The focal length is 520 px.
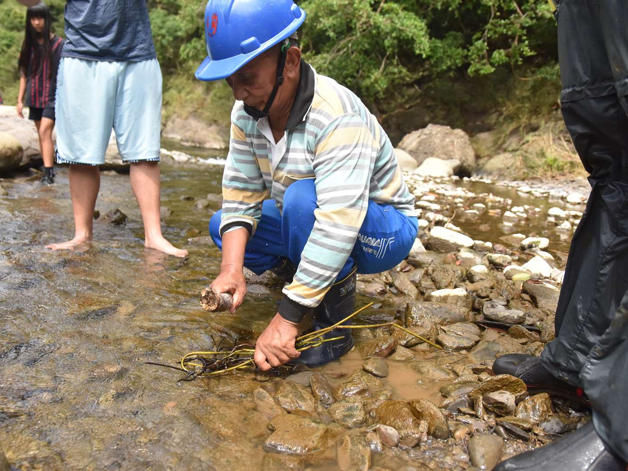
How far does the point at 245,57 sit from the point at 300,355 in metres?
1.10

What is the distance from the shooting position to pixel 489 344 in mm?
2246

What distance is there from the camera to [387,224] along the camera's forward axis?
2.10m

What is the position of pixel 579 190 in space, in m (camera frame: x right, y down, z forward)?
(4.03, -0.68, 8.00)

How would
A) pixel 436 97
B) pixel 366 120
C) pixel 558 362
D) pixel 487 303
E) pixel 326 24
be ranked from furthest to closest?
pixel 436 97 > pixel 326 24 > pixel 487 303 > pixel 366 120 > pixel 558 362

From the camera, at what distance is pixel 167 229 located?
4.06 meters

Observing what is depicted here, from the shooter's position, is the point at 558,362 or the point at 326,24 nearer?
the point at 558,362

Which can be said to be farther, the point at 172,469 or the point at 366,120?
the point at 366,120

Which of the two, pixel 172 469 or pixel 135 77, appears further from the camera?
pixel 135 77

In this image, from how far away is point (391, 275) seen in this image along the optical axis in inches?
125

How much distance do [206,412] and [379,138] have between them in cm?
119

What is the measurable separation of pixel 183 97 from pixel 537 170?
46.2 feet

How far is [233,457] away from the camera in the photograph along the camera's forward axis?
142cm

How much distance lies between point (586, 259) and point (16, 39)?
3765cm

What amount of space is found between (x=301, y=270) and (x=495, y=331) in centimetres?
117

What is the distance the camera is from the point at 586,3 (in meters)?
1.49

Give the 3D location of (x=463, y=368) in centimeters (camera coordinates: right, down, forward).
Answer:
(58, 51, 203)

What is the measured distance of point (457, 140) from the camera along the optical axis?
10.6 metres

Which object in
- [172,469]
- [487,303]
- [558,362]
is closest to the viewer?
[172,469]

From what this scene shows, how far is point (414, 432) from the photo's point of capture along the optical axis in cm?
156

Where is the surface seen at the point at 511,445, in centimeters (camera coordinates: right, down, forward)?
(57, 61, 152)

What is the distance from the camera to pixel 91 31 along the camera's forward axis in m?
3.14

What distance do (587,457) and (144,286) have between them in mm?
2070
